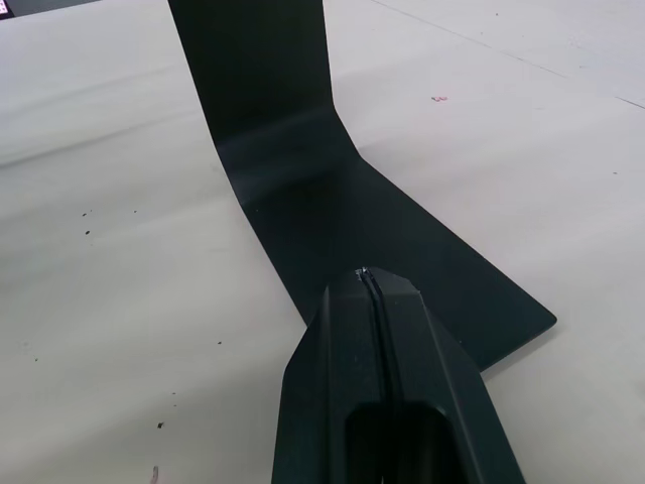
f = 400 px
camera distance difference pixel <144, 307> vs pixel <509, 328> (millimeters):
22
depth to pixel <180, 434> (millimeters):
97
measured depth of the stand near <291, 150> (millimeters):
156
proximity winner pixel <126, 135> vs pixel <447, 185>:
pixel <447, 185>
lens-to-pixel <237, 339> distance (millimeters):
114
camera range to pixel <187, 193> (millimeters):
169
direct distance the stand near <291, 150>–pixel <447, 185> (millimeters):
61
